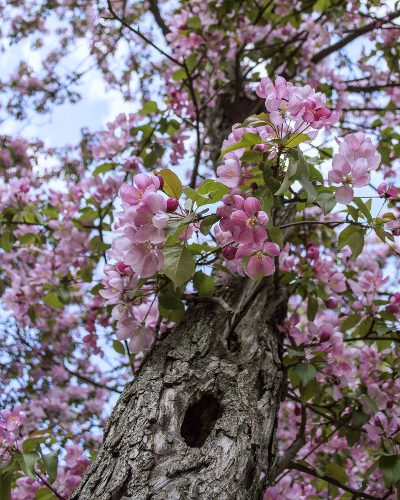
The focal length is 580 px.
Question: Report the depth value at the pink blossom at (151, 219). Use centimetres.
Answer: 50.9

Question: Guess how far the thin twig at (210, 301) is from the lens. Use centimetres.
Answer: 67.7

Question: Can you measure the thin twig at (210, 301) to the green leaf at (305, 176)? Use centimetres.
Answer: 21.5

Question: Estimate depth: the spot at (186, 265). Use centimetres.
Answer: 50.7

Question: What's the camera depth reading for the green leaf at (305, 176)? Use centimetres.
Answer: 52.4

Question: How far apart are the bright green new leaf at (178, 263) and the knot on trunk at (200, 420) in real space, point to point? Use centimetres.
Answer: 17.6

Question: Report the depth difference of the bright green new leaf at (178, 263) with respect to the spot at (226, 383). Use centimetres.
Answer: -8.2

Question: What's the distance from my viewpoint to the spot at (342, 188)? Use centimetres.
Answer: 54.2

